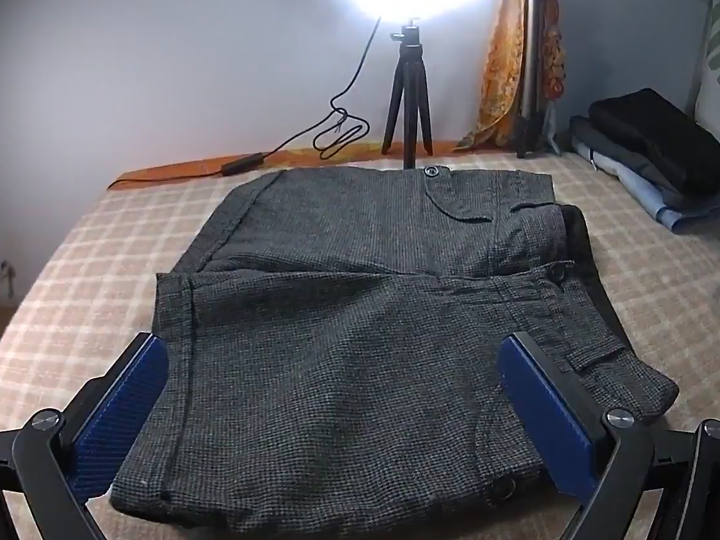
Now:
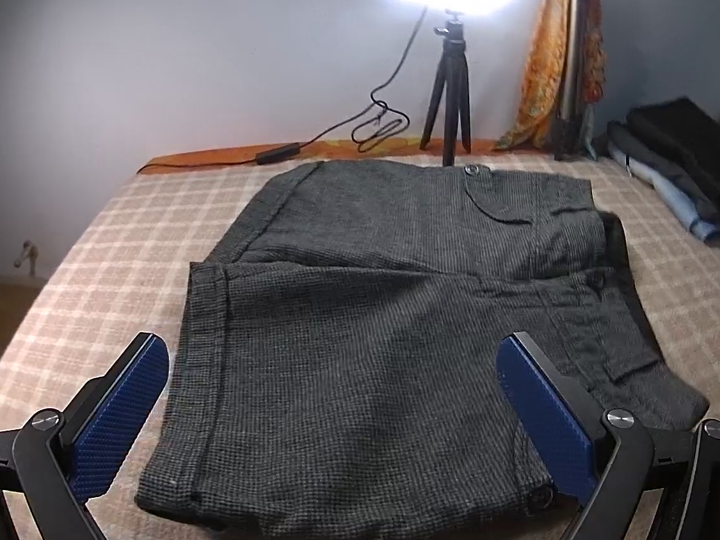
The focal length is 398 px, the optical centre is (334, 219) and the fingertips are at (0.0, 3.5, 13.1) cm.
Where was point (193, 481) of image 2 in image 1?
[162, 481]
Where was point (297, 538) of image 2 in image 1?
[264, 534]
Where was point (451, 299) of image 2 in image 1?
[409, 298]
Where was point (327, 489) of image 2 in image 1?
[290, 486]
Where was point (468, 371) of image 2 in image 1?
[428, 367]
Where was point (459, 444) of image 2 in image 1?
[420, 439]
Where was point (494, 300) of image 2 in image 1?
[453, 297]
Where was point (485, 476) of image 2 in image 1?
[446, 469]
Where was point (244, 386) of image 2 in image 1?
[210, 390]
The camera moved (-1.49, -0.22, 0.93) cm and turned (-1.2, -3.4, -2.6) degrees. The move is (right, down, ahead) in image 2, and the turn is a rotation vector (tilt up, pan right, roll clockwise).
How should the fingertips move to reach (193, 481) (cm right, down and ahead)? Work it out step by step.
Same point in image 1: (162, 481)
Lens distortion: too large to triangulate
Estimated depth ≈ 16.1 cm
Right of the camera ≈ -7.3 cm
Down from the camera ≈ 13.5 cm
From the fingertips = (right, down, depth) - fingertips = (-7.3, 13.5, 16.1) - (0.0, 3.5, 13.1) = (-7.3, 10.0, 3.0) cm
Would closing now pinch that exact spot? no
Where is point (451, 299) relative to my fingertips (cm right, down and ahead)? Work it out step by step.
Same point in image 1: (409, 298)
Lens distortion: too large to triangulate
Estimated depth ≈ 28.0 cm
Right of the camera ≈ 8.6 cm
Down from the camera ≈ 6.0 cm
From the fingertips = (right, down, depth) - fingertips = (8.6, 6.0, 28.0) - (0.0, 3.5, 13.1) = (8.6, 2.5, 14.9) cm
Would closing now pinch that exact spot? no
